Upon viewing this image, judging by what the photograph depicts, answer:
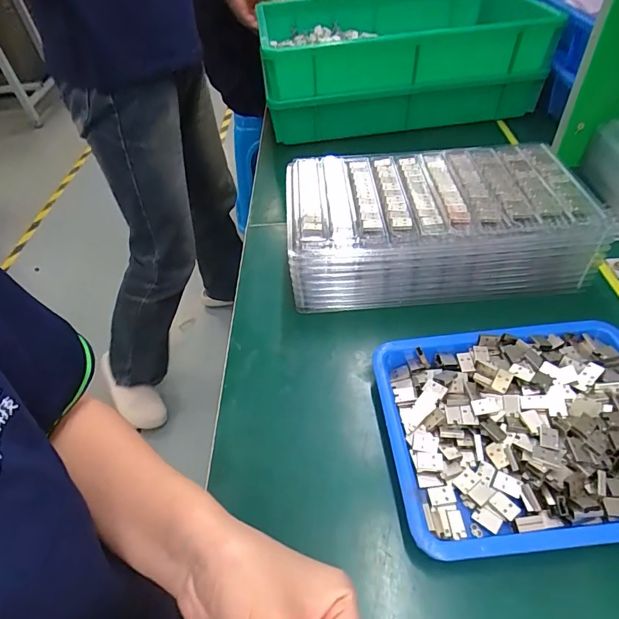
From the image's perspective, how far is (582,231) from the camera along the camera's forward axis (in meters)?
0.389

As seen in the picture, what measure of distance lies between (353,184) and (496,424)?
278 millimetres

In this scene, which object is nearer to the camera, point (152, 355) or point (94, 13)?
point (94, 13)

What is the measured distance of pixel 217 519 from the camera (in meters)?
0.232

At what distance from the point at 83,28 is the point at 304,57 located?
36.4 cm

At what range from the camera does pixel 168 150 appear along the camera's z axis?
87.7cm

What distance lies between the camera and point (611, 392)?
1.059 ft

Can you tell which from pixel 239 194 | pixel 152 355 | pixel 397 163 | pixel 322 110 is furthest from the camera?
pixel 239 194

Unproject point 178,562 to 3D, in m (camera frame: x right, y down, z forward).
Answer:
(-0.070, 0.136, 0.228)

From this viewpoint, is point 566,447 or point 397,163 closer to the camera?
point 566,447

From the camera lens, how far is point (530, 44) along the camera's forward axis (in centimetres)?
62.5

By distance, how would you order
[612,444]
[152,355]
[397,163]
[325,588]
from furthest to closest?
1. [152,355]
2. [397,163]
3. [612,444]
4. [325,588]

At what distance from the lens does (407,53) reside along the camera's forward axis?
63.6 cm

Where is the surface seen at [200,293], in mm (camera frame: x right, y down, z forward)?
(-381, -55, 1506)

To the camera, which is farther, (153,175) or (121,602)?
(153,175)

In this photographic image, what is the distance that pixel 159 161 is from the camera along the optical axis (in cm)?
86.2

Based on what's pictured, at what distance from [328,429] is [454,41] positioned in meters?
0.555

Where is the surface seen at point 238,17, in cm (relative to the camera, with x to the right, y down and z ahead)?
(-16.7, -68.3, 102.0)

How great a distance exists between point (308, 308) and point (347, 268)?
0.214 feet

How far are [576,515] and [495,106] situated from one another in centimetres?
60.5

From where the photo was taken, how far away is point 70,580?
207 mm

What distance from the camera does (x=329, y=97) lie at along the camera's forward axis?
2.120 feet

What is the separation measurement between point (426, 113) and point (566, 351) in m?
0.467
